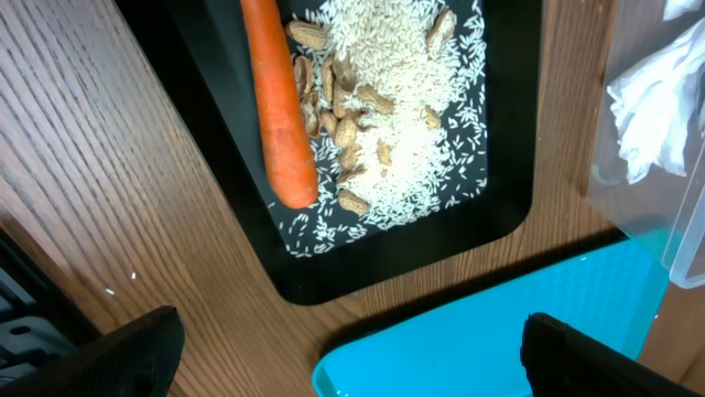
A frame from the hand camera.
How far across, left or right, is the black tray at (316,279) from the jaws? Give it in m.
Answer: left 0.028 metres
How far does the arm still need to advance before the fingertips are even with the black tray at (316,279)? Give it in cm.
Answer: 14.4 centimetres
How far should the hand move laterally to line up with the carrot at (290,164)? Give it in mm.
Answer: left 36 millimetres
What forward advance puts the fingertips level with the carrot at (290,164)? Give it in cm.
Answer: 12.0 centimetres
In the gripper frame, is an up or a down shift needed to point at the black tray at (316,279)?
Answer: down
